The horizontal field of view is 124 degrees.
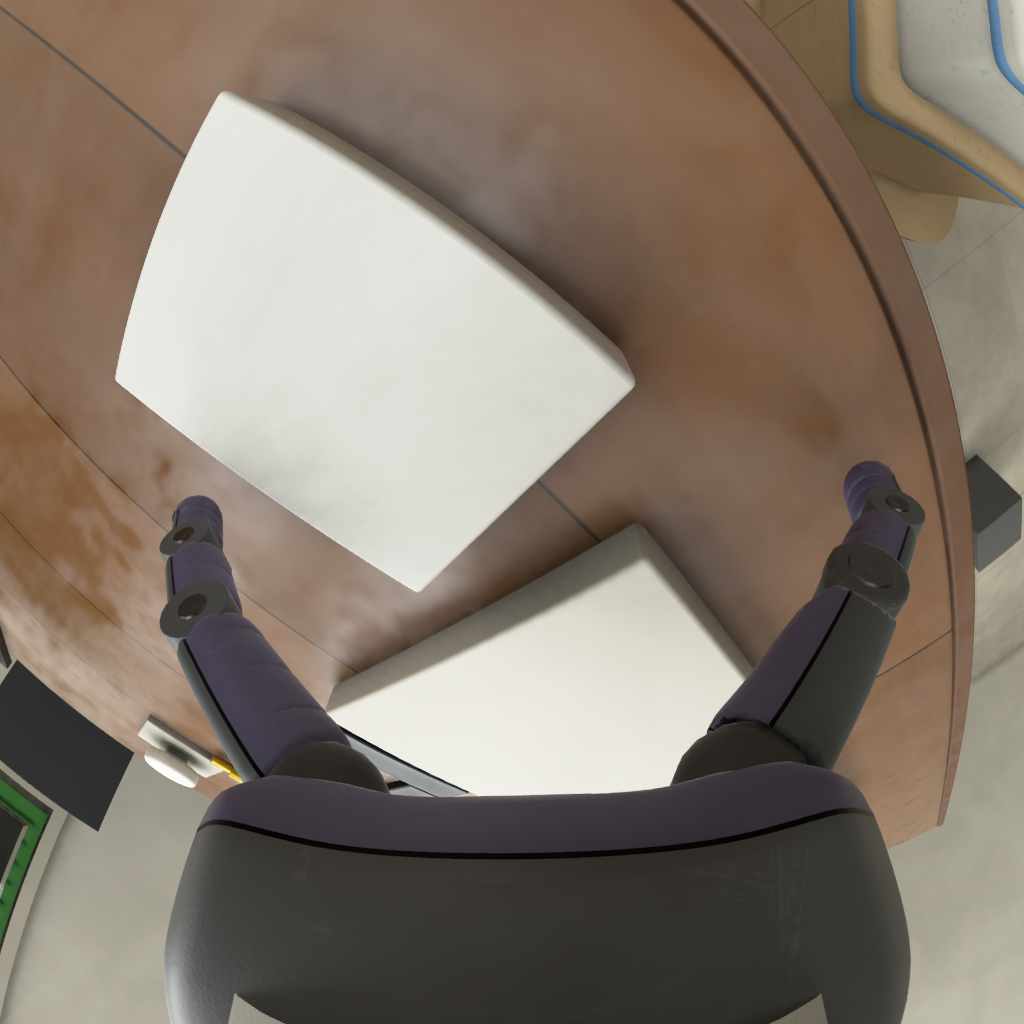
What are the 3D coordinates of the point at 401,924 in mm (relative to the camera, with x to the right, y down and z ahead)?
(-9, 32, 26)

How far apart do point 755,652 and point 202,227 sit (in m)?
0.248

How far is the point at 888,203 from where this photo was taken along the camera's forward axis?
0.462m

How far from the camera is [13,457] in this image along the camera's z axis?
15.6cm

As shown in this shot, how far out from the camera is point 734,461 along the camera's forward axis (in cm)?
13.4

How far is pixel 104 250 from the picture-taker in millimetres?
100

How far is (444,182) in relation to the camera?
3.75 inches

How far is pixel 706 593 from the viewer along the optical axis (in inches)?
6.58

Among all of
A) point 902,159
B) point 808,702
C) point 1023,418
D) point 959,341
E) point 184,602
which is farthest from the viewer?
point 1023,418

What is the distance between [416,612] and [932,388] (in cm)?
20.7

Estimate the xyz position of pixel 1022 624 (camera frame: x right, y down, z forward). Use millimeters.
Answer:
(2493, 549, 1282)

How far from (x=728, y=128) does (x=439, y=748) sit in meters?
0.269

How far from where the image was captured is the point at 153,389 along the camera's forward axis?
0.344ft

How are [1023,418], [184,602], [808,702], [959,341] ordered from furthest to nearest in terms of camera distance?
[1023,418] > [959,341] > [184,602] > [808,702]

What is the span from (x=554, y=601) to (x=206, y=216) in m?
0.147

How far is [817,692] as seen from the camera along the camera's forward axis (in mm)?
54

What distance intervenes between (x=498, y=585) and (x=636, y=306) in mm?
107

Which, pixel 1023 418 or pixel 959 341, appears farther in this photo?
pixel 1023 418

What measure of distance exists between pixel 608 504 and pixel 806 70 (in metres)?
0.604

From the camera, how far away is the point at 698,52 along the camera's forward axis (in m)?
0.068

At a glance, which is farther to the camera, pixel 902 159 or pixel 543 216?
pixel 902 159

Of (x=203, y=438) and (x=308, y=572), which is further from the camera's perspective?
(x=308, y=572)

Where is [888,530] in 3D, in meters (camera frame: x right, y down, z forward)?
(0.084, 0.004, 0.082)
